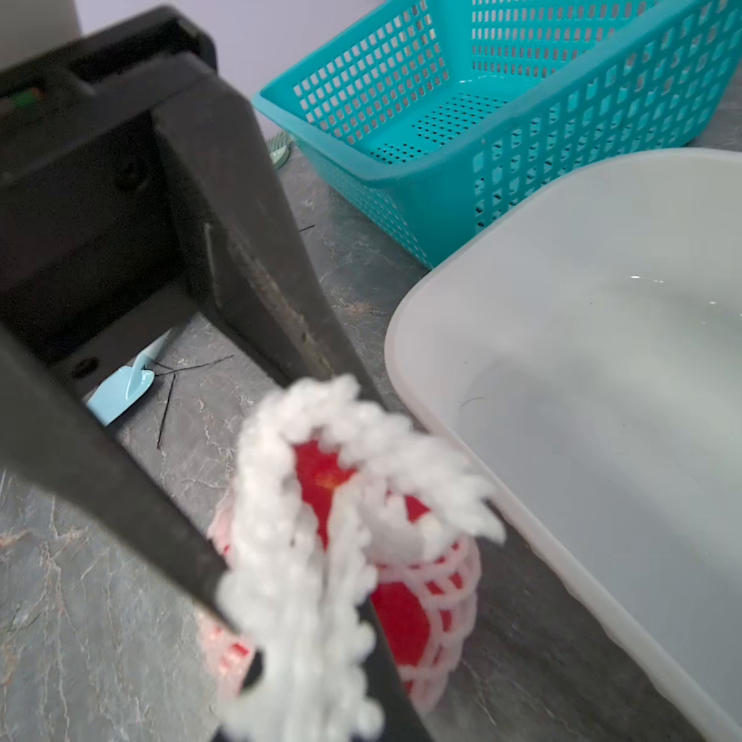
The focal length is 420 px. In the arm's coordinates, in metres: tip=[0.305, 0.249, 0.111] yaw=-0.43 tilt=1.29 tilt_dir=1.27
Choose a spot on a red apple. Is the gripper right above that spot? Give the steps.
Red apple: pixel (402, 618)
Where the gripper would land: (319, 598)
Offset right in the picture: about 0.021 m
Offset up in the picture: about -0.007 m
Picture right, in the arm's axes = (cos(yaw), sin(yaw)) = (cos(-0.43), sin(-0.43)) = (0.909, -0.417)
Picture up, in the arm's axes = (-sin(yaw), cos(yaw)) = (0.417, 0.909)
Move = offset right * picture right + offset up * picture up = 0.021 * (0.909, -0.417) + (-0.007) * (0.417, 0.909) = (0.016, -0.015) m
Goal = tip + move = (0.305, 0.249) + (0.016, -0.015) = (0.321, 0.234) m
Length of the move = sqrt(0.016^2 + (-0.015)^2) = 0.022 m
Lined up (within 0.02 m)? 0.022 >= 0.02, so no
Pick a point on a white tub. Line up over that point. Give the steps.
White tub: pixel (685, 385)
Where the gripper would land: (319, 598)
Offset right in the picture: about 0.130 m
Offset up in the picture: about 0.089 m
Picture right, in the arm's axes = (cos(yaw), sin(yaw)) = (cos(-0.43), sin(-0.43)) = (0.909, -0.417)
Picture up, in the arm's axes = (-sin(yaw), cos(yaw)) = (0.417, 0.909)
Move = offset right * picture right + offset up * picture up = 0.130 * (0.909, -0.417) + 0.089 * (0.417, 0.909) = (0.155, 0.027) m
Goal = tip + move = (0.305, 0.249) + (0.155, 0.027) = (0.460, 0.276) m
Length of the move = sqrt(0.155^2 + 0.027^2) = 0.157 m
Lined up to begin with (within 0.02 m)? 0.157 >= 0.02, so no
